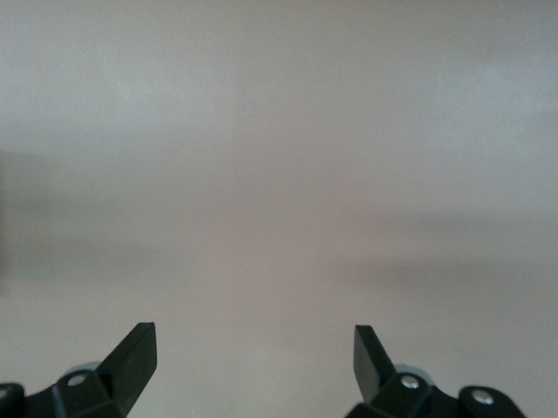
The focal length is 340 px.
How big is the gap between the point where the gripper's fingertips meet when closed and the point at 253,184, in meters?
0.38

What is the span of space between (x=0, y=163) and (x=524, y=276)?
0.86 metres

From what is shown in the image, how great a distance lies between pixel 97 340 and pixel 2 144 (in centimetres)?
36.2

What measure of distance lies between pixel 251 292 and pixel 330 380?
0.21 metres

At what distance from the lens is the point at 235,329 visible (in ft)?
1.90

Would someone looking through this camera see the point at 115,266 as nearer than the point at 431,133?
No

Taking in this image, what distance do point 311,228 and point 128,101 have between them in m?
0.34

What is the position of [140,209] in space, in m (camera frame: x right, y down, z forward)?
(-0.227, -0.001, 0.543)

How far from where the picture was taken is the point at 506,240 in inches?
20.80

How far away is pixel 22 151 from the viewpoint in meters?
0.53

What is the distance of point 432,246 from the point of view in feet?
1.76

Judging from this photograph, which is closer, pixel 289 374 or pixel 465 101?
pixel 465 101

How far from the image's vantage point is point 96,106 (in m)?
0.51

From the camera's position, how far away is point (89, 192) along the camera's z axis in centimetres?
54.0

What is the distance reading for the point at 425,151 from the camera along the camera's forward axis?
0.51 meters

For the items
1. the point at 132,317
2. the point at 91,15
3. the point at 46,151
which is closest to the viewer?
the point at 91,15

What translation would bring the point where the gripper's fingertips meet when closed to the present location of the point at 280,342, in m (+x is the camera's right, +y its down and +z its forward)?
(0.009, 0.169, 0.418)

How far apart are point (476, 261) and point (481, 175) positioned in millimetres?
139

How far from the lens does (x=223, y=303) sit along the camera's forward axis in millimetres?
571

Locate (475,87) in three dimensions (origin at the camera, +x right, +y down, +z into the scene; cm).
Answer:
(28.2, -17.8, 48.5)

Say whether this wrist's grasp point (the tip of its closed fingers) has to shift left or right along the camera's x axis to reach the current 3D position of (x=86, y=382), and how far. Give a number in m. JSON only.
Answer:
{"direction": "left", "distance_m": 0.050}

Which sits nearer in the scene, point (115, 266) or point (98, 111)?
point (98, 111)

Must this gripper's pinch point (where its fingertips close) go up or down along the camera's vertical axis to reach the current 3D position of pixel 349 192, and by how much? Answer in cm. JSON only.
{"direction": "up", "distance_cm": 8.7}

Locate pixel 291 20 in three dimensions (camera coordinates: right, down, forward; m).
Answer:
(0.015, -0.271, 0.477)

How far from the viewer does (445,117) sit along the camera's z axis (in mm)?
495

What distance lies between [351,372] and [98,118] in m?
0.59

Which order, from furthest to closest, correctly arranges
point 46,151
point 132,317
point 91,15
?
point 132,317, point 46,151, point 91,15
